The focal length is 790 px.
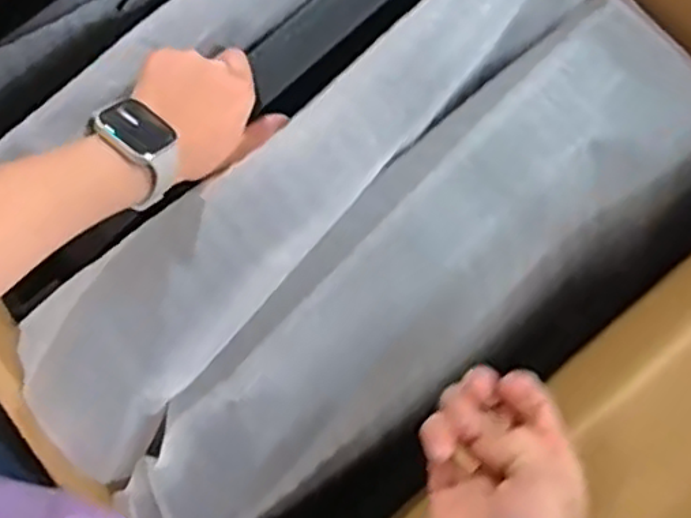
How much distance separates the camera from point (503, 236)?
56.2cm

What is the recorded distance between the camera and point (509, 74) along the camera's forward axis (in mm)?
602

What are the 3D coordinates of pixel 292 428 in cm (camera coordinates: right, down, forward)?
(-3.4, 10.7, 51.6)

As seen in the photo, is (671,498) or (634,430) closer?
(634,430)

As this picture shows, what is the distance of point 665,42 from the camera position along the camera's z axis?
599 mm

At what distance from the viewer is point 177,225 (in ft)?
1.692

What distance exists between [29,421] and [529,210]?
14.08 inches

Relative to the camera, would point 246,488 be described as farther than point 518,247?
No

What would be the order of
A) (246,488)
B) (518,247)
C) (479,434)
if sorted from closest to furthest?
(479,434) < (246,488) < (518,247)

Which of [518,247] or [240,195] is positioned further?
[518,247]

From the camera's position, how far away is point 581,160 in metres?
0.567

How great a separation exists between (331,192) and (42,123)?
22.9 centimetres

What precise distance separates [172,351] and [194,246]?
0.222 feet

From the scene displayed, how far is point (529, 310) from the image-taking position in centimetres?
62.6

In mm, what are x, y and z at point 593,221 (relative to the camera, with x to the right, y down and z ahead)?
(190, -30, 618)

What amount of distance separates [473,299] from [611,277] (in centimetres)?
13.2

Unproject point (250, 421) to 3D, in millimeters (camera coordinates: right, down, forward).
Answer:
(-61, 101, 509)

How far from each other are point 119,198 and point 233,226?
0.080m

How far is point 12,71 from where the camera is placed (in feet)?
2.070

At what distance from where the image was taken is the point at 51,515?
43.4 centimetres

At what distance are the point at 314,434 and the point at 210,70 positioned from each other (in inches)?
9.87

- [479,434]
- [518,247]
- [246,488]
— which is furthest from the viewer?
[518,247]

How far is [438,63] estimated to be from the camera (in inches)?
21.49
